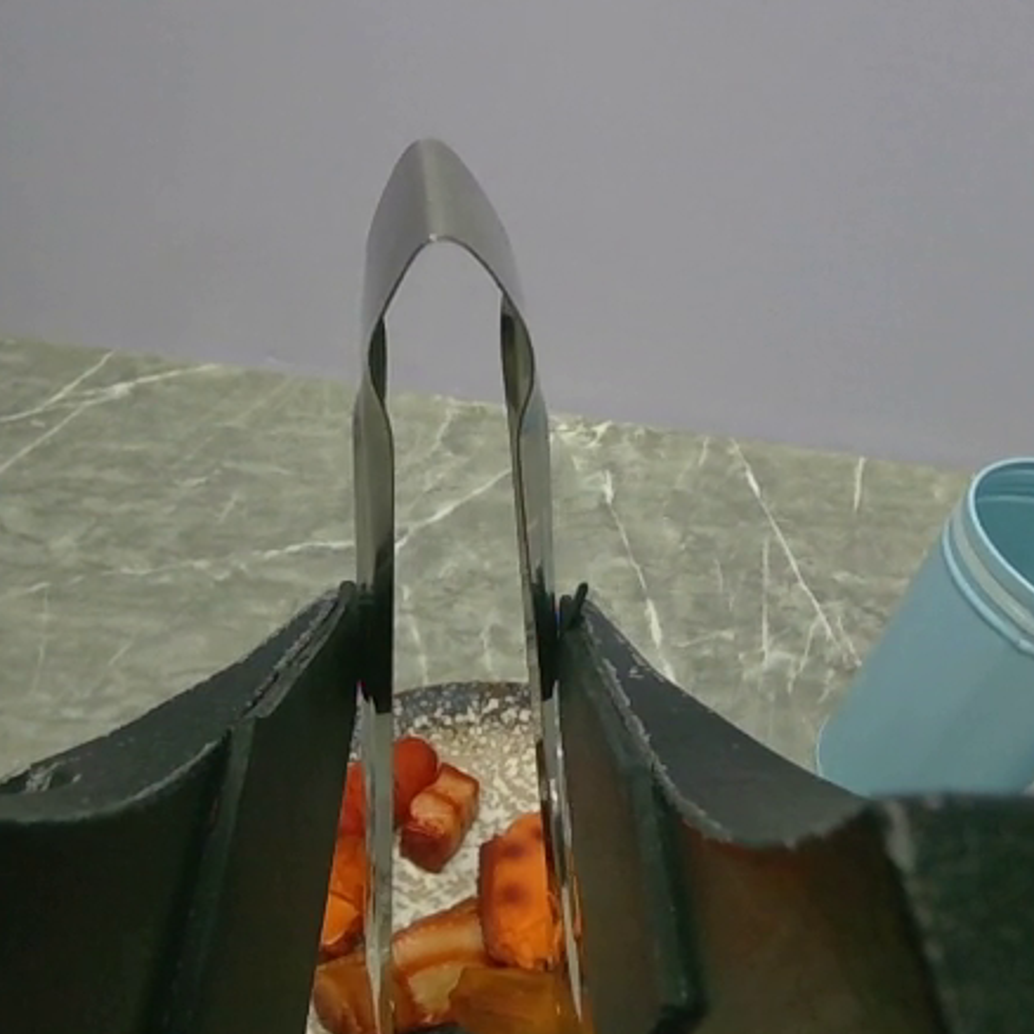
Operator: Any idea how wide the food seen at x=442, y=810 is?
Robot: 0.9 inches.
